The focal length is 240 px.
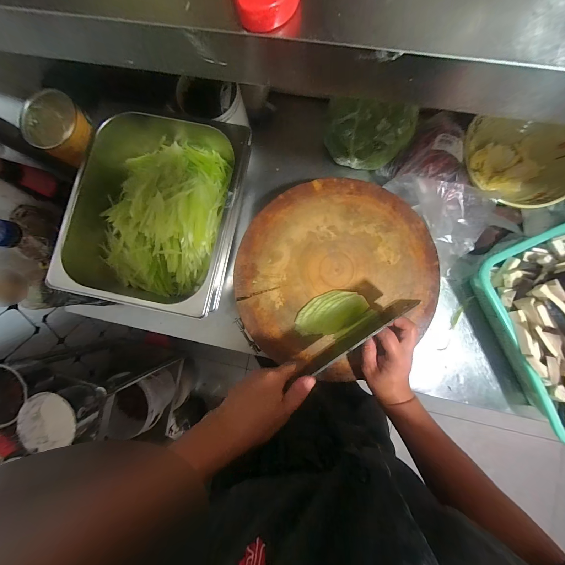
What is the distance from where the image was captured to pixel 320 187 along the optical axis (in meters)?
0.458

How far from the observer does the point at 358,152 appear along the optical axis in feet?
1.490

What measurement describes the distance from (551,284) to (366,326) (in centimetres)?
28.5

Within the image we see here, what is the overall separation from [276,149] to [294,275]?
0.309 meters

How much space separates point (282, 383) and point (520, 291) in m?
0.427

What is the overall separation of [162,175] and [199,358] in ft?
3.351

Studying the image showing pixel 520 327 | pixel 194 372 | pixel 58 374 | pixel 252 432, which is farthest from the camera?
pixel 194 372

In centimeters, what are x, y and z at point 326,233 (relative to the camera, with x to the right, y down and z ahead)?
(8.3, -9.2, 45.8)

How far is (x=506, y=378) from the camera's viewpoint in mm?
481

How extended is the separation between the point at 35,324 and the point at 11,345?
6.7 centimetres

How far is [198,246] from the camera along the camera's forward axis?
15.82 inches

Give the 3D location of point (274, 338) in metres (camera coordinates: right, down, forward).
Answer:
(-0.016, 0.106, 0.457)

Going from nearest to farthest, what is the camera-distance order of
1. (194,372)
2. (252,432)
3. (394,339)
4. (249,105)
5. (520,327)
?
(252,432)
(394,339)
(520,327)
(249,105)
(194,372)

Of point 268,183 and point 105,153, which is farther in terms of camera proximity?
point 268,183

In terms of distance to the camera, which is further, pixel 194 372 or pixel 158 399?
pixel 194 372

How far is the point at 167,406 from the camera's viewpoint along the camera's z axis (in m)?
0.895

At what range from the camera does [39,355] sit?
2.356 feet

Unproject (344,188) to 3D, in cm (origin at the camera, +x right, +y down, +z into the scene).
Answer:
(11.7, -17.8, 45.9)

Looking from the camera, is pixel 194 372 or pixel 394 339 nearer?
pixel 394 339

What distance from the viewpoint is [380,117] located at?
0.412 m

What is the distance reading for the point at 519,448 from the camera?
1.147 metres

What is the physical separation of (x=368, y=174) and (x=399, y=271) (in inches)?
9.37

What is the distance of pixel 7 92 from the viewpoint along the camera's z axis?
42.8 centimetres
